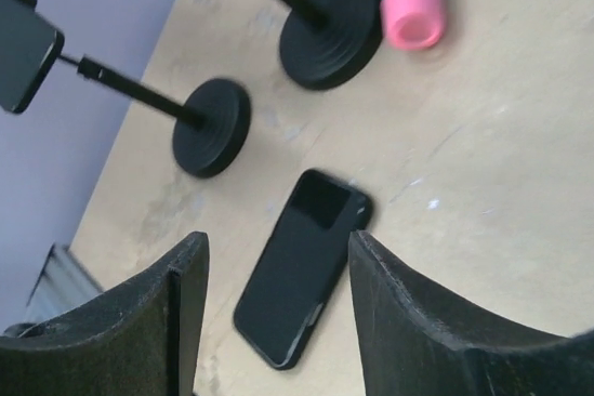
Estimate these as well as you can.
Q: Imagine sliding the pink bottle located at 413,0 to where the phone located at 327,211 is: how far left/right, up/down and forward/back does it go, by the camera's axes?
(A) right: 5.8cm / down: 14.9cm / forward: 3.6cm
(B) right: 5.8cm / up: 14.9cm / forward: 3.6cm
(C) left: 5.8cm / down: 14.9cm / forward: 3.6cm
(D) left: 5.8cm / up: 14.9cm / forward: 3.6cm
A: (C)
Q: Imagine sliding the black stand located at 333,28 to where the phone located at 327,211 is: how far left/right, up/down and forward/back does it go, by the camera's axes?
(A) left: 1.0cm / down: 15.6cm / back: 4.1cm
(B) left: 1.0cm / up: 15.6cm / back: 4.1cm
A: (A)
